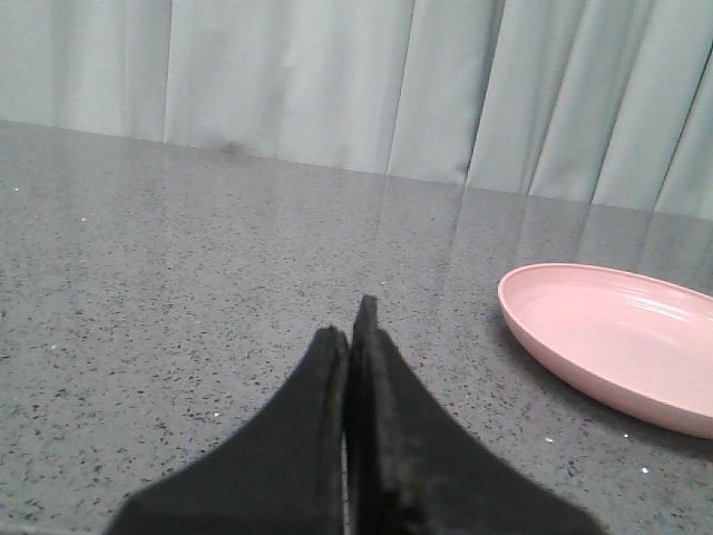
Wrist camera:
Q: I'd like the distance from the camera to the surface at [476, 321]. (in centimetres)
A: 38 centimetres
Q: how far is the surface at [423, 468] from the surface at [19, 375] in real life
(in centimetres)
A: 26 centimetres
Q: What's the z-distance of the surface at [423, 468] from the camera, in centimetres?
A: 7 centimetres
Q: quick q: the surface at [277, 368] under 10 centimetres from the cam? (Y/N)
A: N
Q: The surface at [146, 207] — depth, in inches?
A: 20 inches
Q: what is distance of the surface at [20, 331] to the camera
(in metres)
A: 0.29 metres
